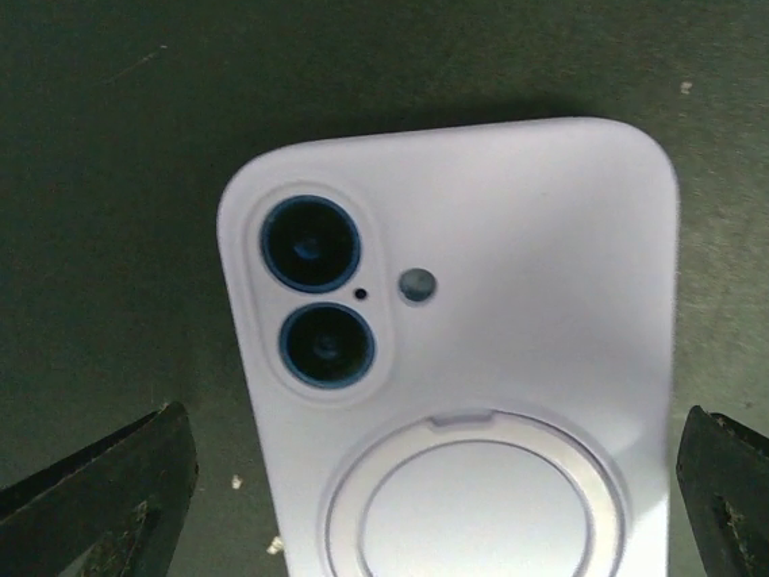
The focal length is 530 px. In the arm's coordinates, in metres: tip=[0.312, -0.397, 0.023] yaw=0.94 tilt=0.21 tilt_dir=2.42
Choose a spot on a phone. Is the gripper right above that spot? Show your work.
Phone: pixel (452, 296)
Going straight down, the gripper lands at: (437, 439)
Error right in the image ≈ 0.002 m
Error up in the image ≈ 0.028 m
Image right, in the arm's axes = (cos(yaw), sin(yaw)) = (cos(0.94), sin(0.94)) = (0.590, 0.808)
Image up, in the arm's axes = (-sin(yaw), cos(yaw)) = (-0.808, 0.590)
Move = error right · image right + error up · image up = 0.002 · (0.590, 0.808) + 0.028 · (-0.808, 0.590) = (-0.021, 0.018) m
Target = tip + move = (0.312, -0.397) + (-0.021, 0.018) = (0.291, -0.379) m
Distance to move = √((-0.021)² + 0.018²) = 0.028 m
Lined up (within 0.02 m)? 0.028 ≥ 0.02, so no
